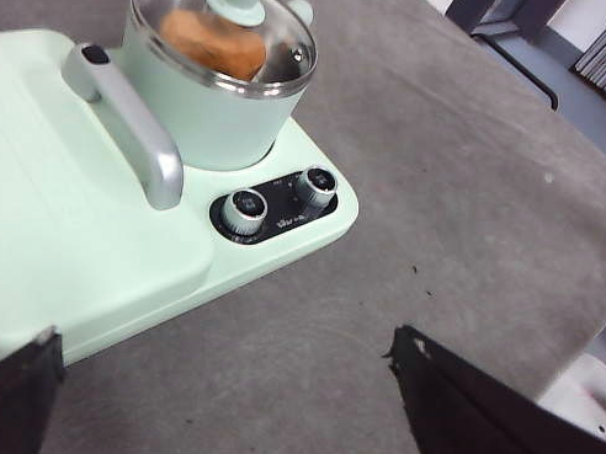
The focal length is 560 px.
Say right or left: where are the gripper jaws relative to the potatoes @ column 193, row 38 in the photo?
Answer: right
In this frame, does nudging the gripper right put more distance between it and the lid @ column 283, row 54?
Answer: no
